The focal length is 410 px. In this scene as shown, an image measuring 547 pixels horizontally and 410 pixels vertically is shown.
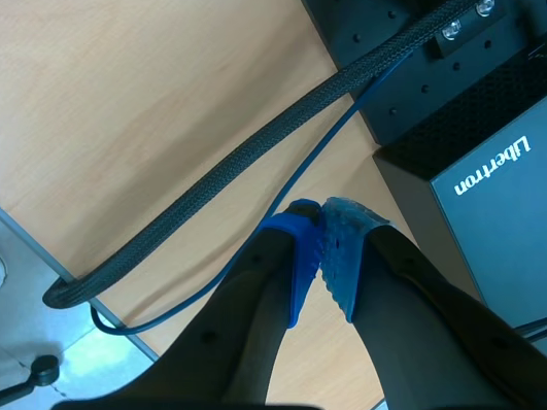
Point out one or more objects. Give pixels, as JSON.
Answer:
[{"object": "braided cable", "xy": [248, 154]}]

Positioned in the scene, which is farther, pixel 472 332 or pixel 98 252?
pixel 98 252

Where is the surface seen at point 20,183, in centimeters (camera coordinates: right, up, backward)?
(-16.2, 1.4, -26.1)

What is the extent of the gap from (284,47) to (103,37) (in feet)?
0.376

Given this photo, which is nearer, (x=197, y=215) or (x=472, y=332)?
(x=472, y=332)

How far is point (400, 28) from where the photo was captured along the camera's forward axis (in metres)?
0.283

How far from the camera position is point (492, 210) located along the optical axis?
26.5 cm

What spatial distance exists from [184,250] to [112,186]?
0.068 meters

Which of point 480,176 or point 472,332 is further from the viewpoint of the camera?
point 480,176

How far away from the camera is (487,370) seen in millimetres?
60

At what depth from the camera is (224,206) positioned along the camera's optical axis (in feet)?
0.978

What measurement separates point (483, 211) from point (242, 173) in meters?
0.166

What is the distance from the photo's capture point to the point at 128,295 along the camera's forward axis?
0.990 ft

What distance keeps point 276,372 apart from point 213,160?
0.653ft

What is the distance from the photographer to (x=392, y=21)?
0.280 m

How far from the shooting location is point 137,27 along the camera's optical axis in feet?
0.815

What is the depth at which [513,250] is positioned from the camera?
0.922ft

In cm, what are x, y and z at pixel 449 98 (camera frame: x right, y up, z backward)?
(13.7, 8.3, -30.8)
